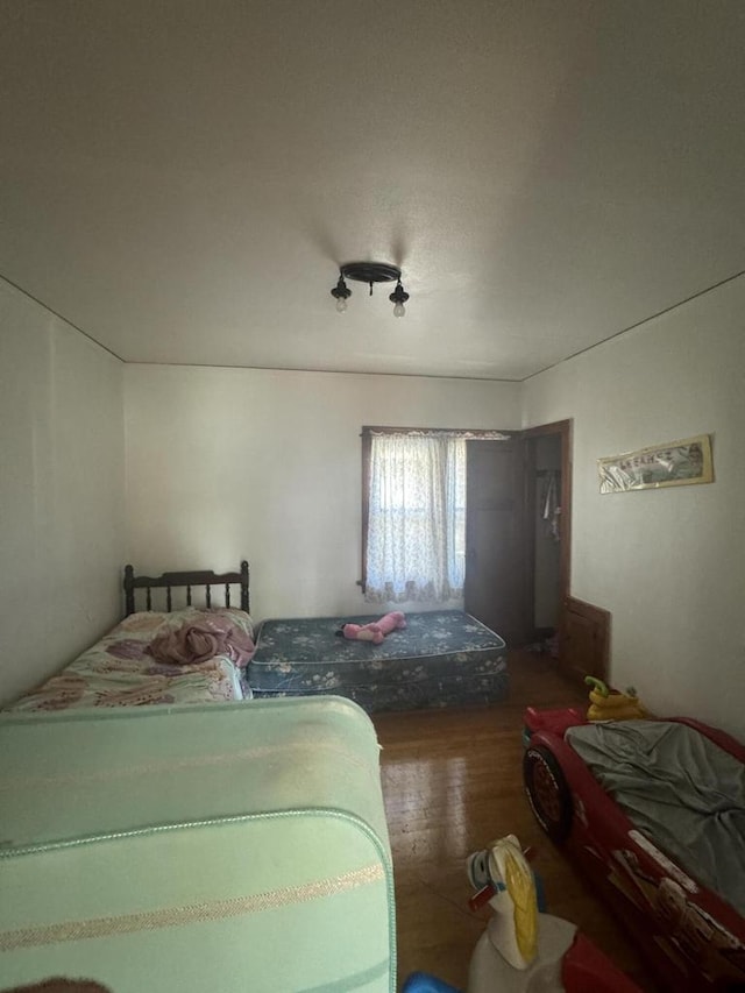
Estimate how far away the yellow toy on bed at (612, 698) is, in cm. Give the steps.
Opposite edges: (586, 711), (647, 711)
Real size ≈ 31.6 cm
Size in the image = 647 - 586 = 61 px
Focal length ≈ 410 px
Depth = focal length * real size / size in the image = 410 * 31.6 / 61 = 212.4 cm
